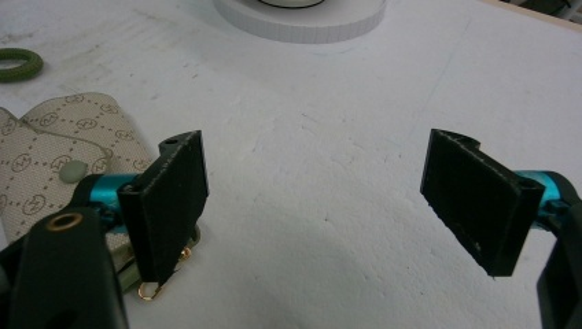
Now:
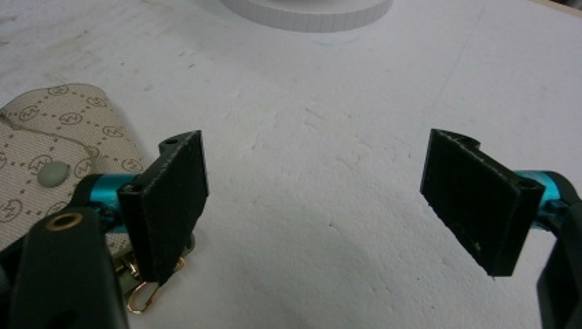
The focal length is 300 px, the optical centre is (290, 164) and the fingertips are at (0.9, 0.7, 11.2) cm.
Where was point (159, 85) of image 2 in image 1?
[166, 94]
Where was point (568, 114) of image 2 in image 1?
[551, 116]
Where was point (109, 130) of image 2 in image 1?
[121, 134]
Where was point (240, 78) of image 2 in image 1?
[241, 87]
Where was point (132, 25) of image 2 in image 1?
[140, 39]
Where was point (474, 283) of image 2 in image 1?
[460, 271]
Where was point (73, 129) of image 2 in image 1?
[89, 133]
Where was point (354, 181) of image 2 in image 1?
[348, 180]
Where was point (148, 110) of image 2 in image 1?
[156, 116]
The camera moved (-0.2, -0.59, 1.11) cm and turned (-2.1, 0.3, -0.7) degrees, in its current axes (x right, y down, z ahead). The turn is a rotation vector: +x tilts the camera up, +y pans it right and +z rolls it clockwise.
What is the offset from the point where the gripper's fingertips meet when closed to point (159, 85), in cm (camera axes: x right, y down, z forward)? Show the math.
In image 1: (166, 94)
Lens distortion: small
Without the rotation = (166, 94) rotated by (2.1, -0.3, 0.7) degrees = (164, 81)
Parallax in x = 164 - 159 = 5 px, too small to triangulate
Depth by eye: about 18.4 cm
Right of the camera = (x - centre x) * depth / focal length = (159 - 290) * 18.4 / 300 = -8.0 cm
Down from the camera = (y - centre y) * depth / focal length = (85 - 164) * 18.4 / 300 = -4.8 cm
Offset = (right, down, depth) - fingertips = (-8.0, -4.8, 18.4) - (0.9, 0.7, 11.2) = (-8.9, -5.5, 7.2) cm
If I closed now, would that point be between the fingertips? no
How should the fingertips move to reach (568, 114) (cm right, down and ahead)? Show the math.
In image 1: (551, 116)
Lens distortion: small
Without the rotation = (551, 116) rotated by (2.1, -0.3, 0.7) degrees = (551, 108)
Parallax in x = 551 - 568 = -17 px
Pixels from centre = 551 - 290 = 261 px
Depth = (focal length * move right - pixels from centre * move ahead) / parallax = (300 * (-0.2) - 261 * 1.11) / (-17) = (-60 - 289.71) / (-17) = -349.71 / (-17) = 20.6 cm
Right of the camera: about 19.3 cm
Down from the camera: about -3.5 cm
Offset = (right, down, depth) - fingertips = (19.3, -3.5, 20.6) - (0.9, 0.7, 11.2) = (18.4, -4.2, 9.4) cm
If I closed now, would that point be between the fingertips? no
